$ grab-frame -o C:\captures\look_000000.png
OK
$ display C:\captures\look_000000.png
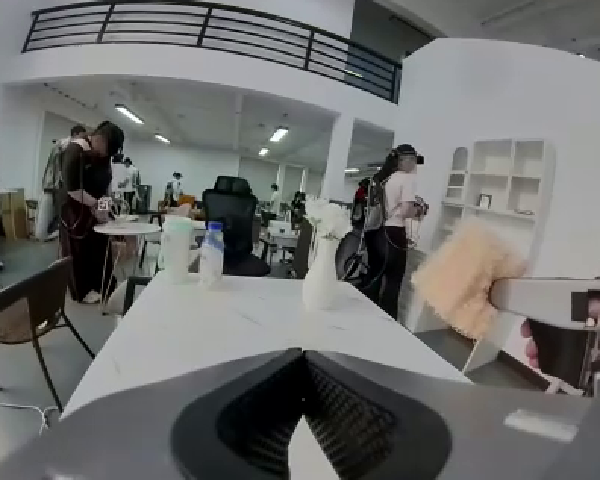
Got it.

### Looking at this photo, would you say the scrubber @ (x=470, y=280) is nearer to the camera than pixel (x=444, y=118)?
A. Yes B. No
A

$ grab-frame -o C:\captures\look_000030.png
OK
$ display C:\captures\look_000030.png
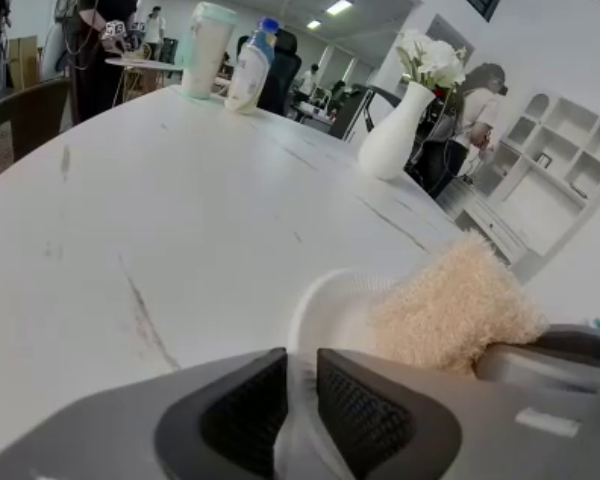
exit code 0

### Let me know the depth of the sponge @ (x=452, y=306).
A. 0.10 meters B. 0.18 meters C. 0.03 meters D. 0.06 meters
A

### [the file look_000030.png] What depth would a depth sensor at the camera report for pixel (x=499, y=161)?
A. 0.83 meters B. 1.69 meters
B

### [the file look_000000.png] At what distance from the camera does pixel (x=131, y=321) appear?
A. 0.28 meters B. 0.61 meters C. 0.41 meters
C

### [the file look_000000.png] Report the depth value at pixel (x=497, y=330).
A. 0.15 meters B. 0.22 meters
A

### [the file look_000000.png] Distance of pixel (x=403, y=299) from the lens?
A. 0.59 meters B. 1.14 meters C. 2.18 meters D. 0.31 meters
C

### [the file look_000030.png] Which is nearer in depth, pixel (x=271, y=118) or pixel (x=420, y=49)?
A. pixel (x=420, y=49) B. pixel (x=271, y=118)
A

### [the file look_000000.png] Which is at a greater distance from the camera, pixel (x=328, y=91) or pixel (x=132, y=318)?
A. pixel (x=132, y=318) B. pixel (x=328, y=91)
B

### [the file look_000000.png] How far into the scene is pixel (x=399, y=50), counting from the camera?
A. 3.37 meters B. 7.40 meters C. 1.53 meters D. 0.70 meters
A

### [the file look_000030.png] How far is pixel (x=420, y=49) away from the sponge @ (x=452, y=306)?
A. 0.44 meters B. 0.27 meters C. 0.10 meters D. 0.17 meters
A

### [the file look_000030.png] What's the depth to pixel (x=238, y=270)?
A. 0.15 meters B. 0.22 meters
A

